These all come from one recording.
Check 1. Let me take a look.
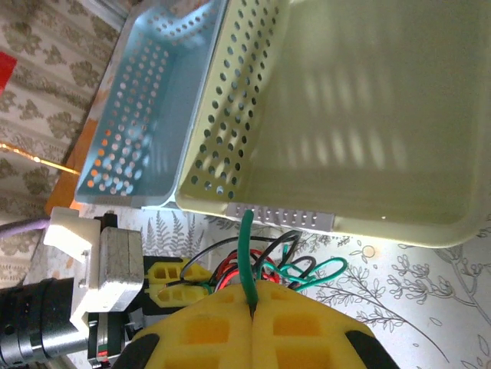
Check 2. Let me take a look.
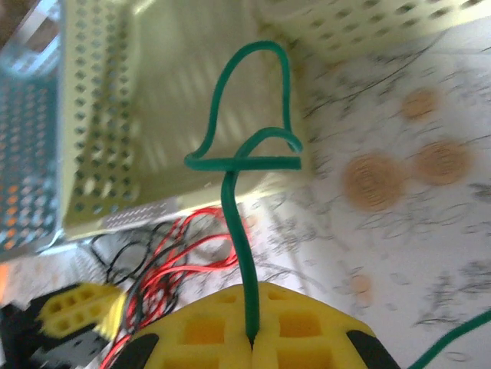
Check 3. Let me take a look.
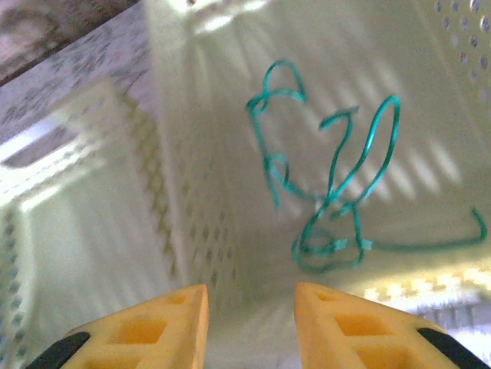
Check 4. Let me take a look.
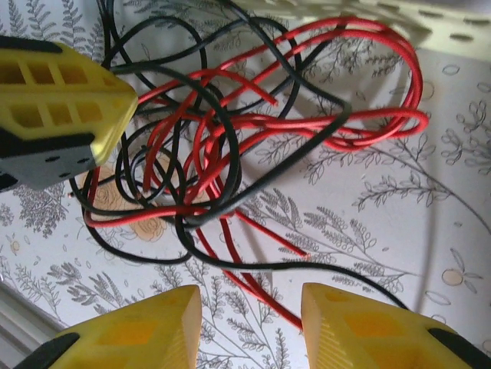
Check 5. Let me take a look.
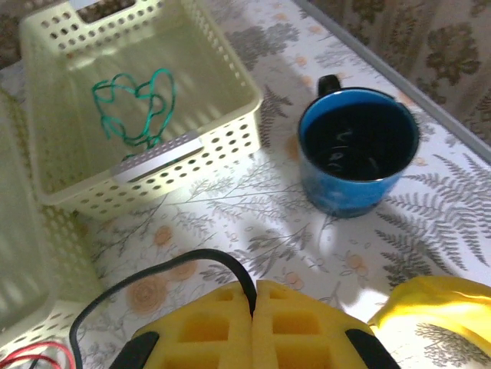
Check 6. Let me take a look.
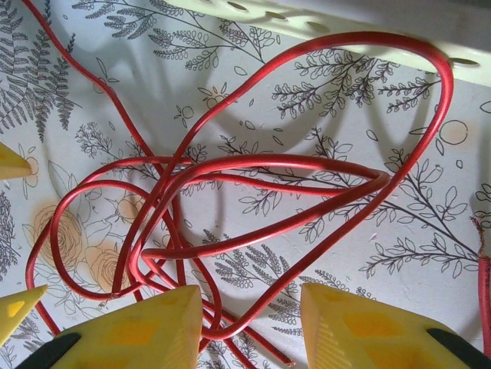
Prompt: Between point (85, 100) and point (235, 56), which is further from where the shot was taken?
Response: point (85, 100)

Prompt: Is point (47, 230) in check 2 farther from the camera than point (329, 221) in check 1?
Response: yes

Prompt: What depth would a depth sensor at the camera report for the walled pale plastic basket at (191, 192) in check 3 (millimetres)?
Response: 200 mm

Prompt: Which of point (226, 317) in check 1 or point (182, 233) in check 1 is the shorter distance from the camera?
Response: point (226, 317) in check 1

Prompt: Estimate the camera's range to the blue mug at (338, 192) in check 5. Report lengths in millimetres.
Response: 229 mm

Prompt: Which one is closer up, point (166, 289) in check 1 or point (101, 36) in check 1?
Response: point (166, 289) in check 1

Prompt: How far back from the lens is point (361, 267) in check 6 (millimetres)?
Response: 123 mm

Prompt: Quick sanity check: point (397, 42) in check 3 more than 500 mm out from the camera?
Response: no

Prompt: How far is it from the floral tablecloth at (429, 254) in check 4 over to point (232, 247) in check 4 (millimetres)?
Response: 102 mm

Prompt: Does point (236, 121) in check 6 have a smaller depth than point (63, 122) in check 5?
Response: yes

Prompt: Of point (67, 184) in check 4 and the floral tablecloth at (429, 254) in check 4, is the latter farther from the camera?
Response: no

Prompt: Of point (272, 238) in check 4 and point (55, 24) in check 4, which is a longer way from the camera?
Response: point (55, 24) in check 4

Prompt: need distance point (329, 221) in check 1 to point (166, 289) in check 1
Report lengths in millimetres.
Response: 146 mm

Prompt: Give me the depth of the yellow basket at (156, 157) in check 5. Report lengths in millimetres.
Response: 248 mm

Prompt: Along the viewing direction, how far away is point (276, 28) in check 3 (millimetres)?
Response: 274 mm

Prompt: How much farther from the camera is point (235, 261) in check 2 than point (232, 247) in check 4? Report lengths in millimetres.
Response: 71 mm

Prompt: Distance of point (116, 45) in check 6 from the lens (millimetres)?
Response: 146 mm

